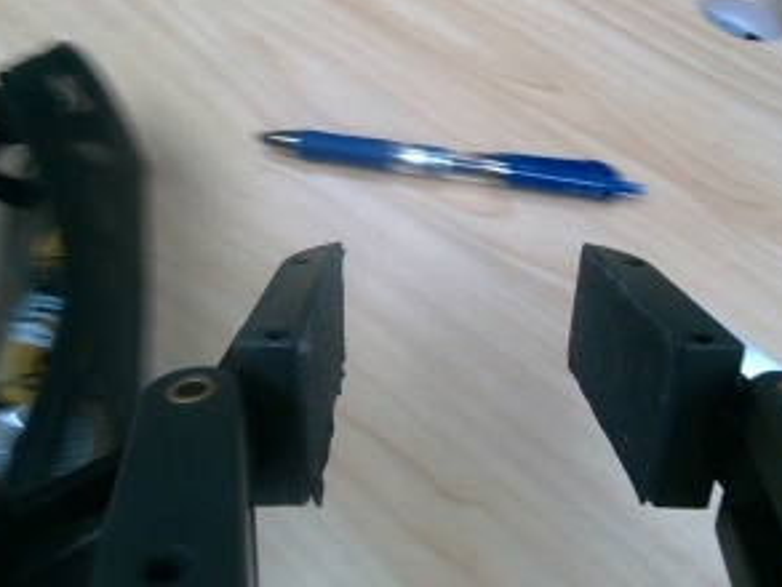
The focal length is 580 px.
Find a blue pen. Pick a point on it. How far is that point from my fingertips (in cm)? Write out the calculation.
Where the fingertips would meet: at (447, 311), depth ≈ 11.2 cm
Blue pen: at (452, 164), depth ≈ 22.0 cm
Forward = object depth - fingertip depth = 22.0 - 11.2 = 10.8 cm
Right of the fingertips ≈ 1.1 cm
Down from the fingertips ≈ -4.8 cm
Total distance = sqrt(forward^2 + right^2 + down^2) = sqrt(10.8^2 + 1.1^2 + (-4.8)^2) = 11.9 cm
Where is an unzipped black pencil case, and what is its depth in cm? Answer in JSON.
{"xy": [65, 278], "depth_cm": 15.4}
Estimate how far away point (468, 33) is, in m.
0.261
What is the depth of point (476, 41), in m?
0.259
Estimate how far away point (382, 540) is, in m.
0.173
